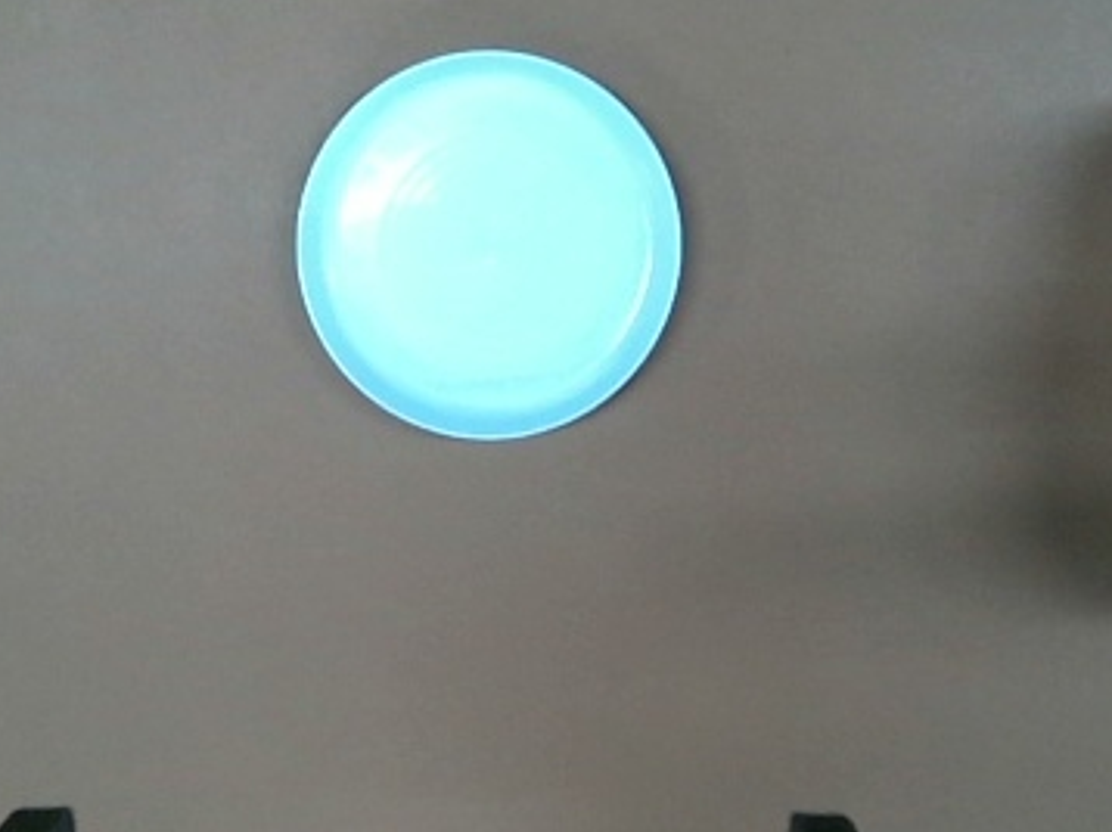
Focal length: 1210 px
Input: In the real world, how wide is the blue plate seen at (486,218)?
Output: 18.3 cm
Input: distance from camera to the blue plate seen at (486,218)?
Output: 58.9 cm
